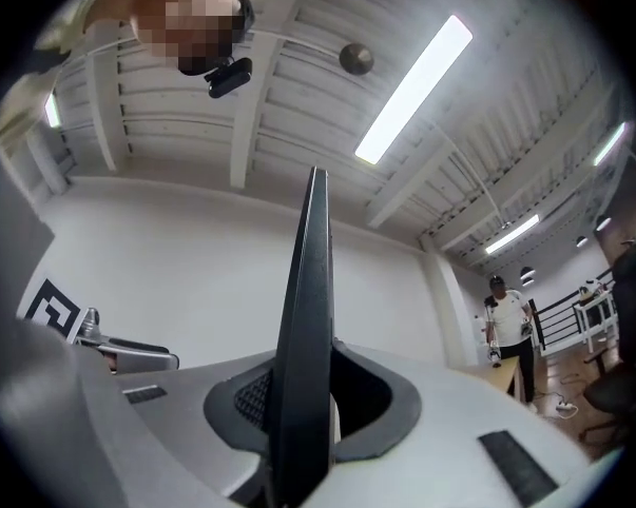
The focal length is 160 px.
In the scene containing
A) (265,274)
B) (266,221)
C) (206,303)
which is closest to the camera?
(206,303)

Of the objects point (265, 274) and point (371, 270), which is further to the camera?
point (371, 270)

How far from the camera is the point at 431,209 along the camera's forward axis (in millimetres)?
2143

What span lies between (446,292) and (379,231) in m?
1.46

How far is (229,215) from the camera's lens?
136.3cm

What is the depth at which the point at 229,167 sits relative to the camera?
1.49 metres

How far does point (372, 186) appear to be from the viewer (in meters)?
1.85

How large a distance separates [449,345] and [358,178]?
267.2 cm

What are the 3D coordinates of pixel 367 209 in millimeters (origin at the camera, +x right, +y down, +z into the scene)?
(675, -614, 2079)

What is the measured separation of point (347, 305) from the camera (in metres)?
1.44

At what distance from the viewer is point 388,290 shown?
1.77 meters

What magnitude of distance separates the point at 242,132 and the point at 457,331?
3.43 m

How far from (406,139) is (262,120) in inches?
56.51

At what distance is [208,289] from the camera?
3.285 feet

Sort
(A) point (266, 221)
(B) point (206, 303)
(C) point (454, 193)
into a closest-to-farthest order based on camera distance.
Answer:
(B) point (206, 303) < (A) point (266, 221) < (C) point (454, 193)

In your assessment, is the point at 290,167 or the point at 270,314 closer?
the point at 270,314

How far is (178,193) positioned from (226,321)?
1.34m

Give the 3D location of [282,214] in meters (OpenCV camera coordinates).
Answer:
(-0.379, -0.421, 1.637)

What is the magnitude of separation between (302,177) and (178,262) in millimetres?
1480

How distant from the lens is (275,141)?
135.2 centimetres

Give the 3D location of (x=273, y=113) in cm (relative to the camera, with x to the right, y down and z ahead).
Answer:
(-39.0, -125.8, 112.5)

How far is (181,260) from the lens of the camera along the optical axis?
995 millimetres
